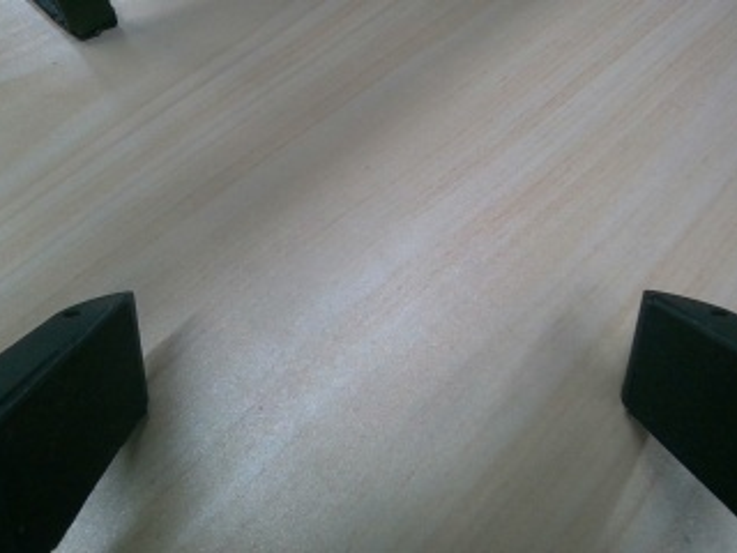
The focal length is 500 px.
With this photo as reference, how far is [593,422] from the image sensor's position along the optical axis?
0.11 metres

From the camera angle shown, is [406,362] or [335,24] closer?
[406,362]

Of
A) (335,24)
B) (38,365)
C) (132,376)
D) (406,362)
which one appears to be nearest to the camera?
(38,365)

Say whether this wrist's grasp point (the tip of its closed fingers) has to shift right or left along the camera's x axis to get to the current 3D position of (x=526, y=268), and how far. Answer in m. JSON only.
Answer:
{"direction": "right", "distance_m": 0.037}

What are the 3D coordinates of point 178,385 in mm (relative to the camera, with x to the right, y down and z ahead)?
(-38, 22, 98)

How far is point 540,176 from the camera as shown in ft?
0.47

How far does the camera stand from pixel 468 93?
0.507 feet

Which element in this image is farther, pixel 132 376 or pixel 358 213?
pixel 358 213

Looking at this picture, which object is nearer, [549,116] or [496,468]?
[496,468]

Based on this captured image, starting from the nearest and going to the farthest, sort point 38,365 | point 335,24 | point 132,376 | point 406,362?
point 38,365 → point 132,376 → point 406,362 → point 335,24

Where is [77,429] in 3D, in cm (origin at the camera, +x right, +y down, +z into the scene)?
(-4.0, 2.1, 6.5)

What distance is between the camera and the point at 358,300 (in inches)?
4.78

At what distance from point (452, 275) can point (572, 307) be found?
3.0 centimetres

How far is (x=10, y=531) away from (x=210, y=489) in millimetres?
51

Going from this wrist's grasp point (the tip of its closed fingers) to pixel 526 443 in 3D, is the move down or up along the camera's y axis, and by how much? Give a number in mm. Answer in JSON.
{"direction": "down", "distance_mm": 29}

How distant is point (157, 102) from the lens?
14.4 cm

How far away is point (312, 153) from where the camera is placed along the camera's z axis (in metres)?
0.14

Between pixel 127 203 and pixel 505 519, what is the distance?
0.12m

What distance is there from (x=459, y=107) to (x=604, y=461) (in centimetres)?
10.2

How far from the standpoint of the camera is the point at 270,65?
0.16 meters

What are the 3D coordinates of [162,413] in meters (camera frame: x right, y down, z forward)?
(-0.039, 0.026, 0.091)

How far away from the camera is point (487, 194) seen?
140mm

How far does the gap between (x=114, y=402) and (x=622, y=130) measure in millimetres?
154

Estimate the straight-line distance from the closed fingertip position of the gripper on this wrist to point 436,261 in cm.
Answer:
2.4

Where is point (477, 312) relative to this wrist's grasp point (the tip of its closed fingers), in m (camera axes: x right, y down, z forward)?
(0.024, 0.002, 0.010)

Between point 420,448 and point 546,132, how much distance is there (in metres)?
0.10

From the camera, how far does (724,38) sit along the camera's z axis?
0.18 m
